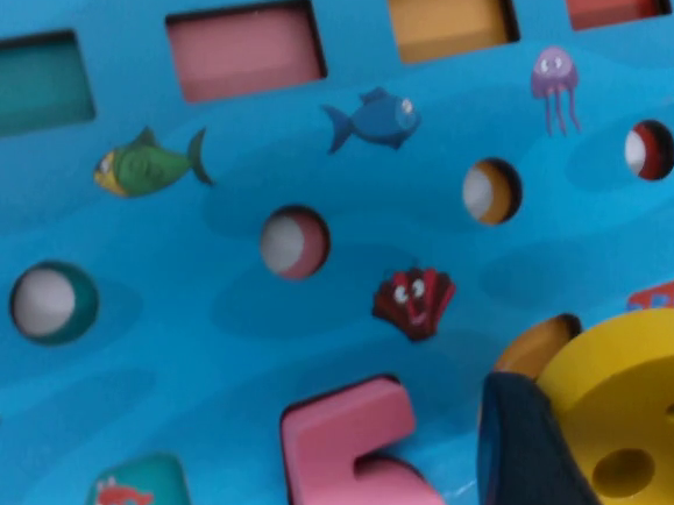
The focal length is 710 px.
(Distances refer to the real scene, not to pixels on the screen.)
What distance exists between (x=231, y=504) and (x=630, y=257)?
89mm

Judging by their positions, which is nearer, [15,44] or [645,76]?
[15,44]

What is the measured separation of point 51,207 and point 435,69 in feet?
0.227

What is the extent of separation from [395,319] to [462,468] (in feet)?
0.103

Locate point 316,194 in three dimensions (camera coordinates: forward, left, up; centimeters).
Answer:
(12.1, 0.4, 1.0)

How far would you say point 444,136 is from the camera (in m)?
0.128

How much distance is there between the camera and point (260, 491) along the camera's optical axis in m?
0.120

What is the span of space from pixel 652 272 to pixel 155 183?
3.88 inches

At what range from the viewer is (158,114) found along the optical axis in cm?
11.3

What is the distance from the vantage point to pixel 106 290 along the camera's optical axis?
0.111 metres

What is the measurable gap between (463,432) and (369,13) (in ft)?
0.254

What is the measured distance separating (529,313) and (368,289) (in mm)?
33

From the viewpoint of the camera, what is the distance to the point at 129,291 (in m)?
0.112

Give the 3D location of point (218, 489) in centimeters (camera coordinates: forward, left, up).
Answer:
(11.8, 1.9, -3.9)

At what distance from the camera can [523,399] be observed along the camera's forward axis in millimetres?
102

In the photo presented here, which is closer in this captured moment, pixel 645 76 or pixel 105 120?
pixel 105 120

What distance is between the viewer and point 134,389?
0.113 metres

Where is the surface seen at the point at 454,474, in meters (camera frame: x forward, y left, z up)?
(0.131, -0.022, -0.041)

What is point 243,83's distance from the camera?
4.73 inches

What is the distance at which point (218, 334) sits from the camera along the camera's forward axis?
0.116 metres
